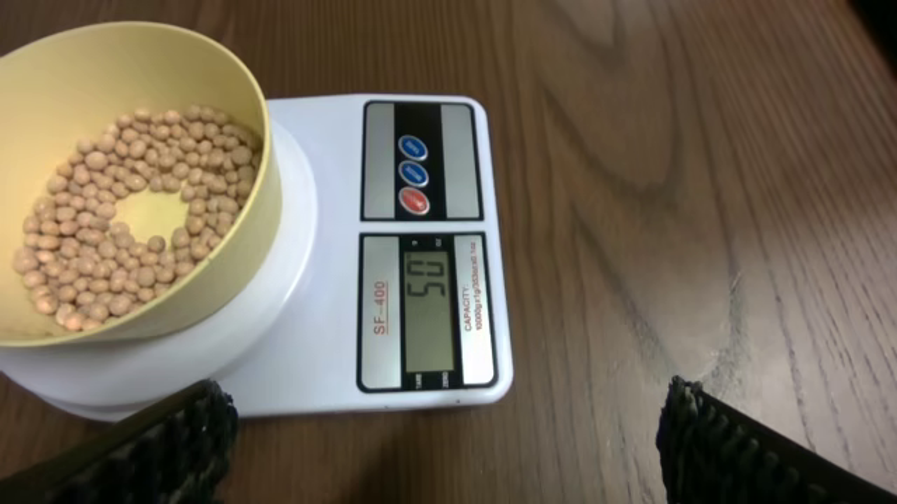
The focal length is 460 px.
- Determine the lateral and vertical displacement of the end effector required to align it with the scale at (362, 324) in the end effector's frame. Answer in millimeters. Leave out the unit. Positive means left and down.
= [+36, +36]
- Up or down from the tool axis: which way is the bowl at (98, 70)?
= up
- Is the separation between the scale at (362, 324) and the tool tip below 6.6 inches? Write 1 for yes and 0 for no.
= 1
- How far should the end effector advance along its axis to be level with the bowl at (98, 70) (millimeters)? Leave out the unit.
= 120
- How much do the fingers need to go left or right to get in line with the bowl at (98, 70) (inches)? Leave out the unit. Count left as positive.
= +5.4
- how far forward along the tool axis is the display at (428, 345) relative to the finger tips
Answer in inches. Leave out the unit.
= 3.1
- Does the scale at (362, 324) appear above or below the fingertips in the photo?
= above
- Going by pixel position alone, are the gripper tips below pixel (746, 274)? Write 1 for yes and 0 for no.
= 1
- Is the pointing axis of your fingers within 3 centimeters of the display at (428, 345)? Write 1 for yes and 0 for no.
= 0
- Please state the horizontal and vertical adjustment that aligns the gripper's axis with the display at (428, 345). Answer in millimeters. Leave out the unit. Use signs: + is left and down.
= [+9, +43]
